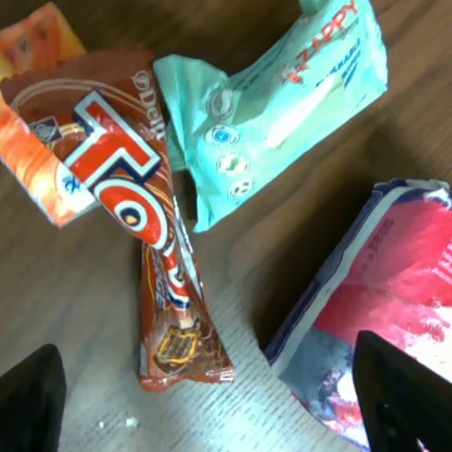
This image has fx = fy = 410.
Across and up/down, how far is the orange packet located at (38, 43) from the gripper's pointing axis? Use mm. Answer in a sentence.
It's 67 mm to the left and 70 mm up in the gripper's frame.
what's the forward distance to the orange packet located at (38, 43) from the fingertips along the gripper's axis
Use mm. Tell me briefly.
About 113 mm.
